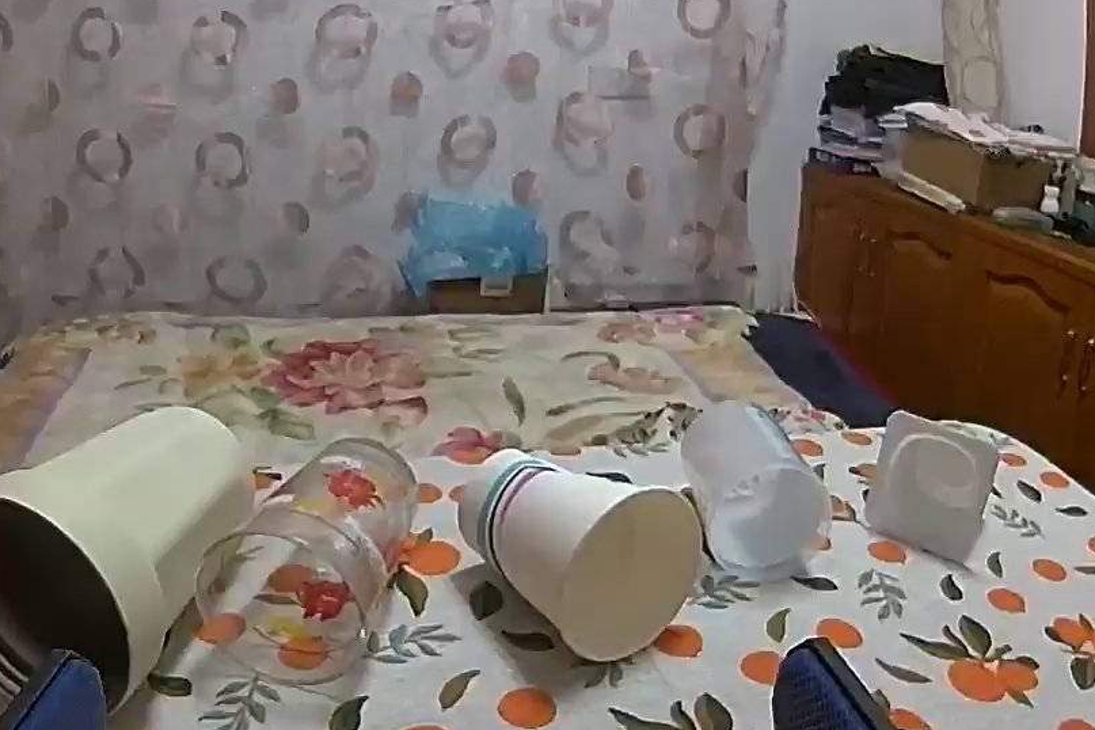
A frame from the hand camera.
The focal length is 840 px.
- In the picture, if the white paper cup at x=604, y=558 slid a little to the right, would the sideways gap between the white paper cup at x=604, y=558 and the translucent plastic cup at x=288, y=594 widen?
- Yes
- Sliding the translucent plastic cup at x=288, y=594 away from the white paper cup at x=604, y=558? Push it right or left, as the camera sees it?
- Left
